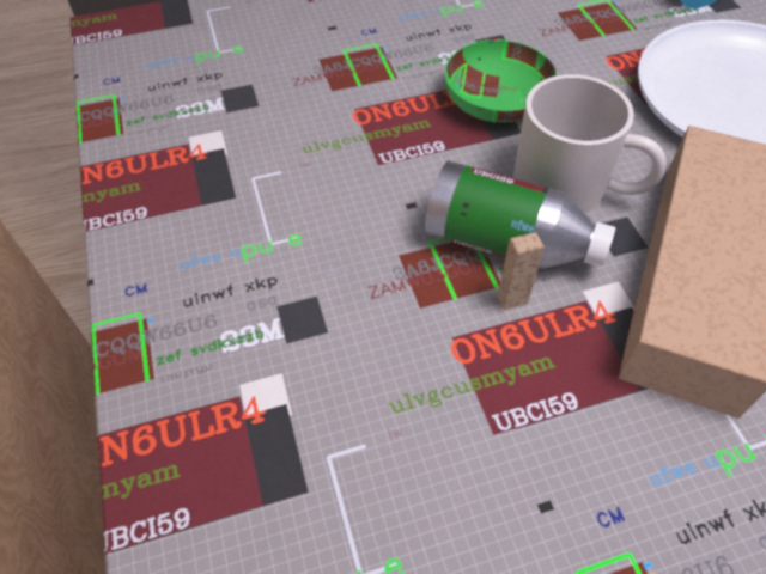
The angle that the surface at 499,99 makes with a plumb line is 90°.
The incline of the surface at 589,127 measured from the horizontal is 89°.
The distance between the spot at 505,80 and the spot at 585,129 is 12 centimeters.
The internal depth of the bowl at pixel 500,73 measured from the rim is 3 centimeters.
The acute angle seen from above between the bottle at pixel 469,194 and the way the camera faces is 66°.
